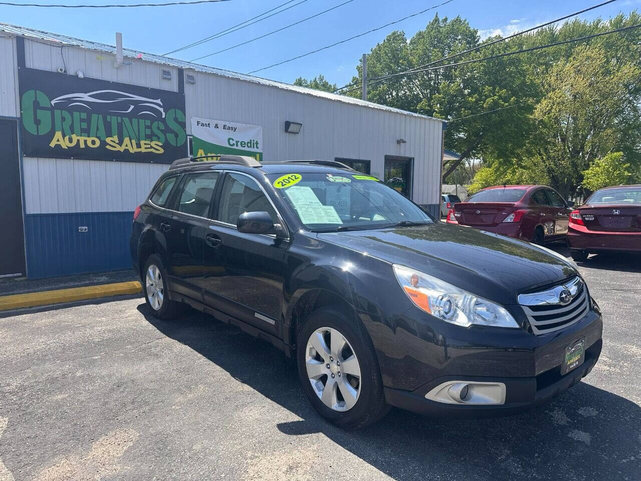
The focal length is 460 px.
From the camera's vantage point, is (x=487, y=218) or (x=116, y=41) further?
(x=487, y=218)

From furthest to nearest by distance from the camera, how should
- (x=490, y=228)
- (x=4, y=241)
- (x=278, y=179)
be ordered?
(x=490, y=228) → (x=4, y=241) → (x=278, y=179)

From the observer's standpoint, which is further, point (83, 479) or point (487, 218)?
point (487, 218)

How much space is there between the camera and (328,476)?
95.3 inches

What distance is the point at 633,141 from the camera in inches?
1291

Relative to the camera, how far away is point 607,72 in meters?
30.2

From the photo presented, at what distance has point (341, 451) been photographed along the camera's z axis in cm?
265

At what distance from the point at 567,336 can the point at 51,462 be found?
3000mm

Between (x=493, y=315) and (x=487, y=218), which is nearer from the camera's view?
(x=493, y=315)

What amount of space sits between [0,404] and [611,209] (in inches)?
353

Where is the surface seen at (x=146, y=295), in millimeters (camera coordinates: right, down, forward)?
(-2034, 641, 5332)

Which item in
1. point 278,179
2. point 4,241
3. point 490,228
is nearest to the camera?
point 278,179

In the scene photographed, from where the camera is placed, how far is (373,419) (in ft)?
8.82

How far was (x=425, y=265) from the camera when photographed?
266 centimetres

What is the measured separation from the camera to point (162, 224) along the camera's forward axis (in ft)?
15.8

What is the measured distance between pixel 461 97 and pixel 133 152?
78.7 ft

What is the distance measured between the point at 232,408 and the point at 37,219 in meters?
5.66

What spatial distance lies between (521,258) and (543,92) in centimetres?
3182

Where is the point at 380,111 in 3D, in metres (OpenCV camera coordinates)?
(1.65, -3.54, 12.51)

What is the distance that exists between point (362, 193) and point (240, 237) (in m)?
1.15

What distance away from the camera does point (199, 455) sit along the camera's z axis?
262 cm

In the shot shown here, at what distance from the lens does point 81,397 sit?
131 inches

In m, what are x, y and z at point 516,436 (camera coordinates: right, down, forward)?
(1.21, 1.21, 2.81)
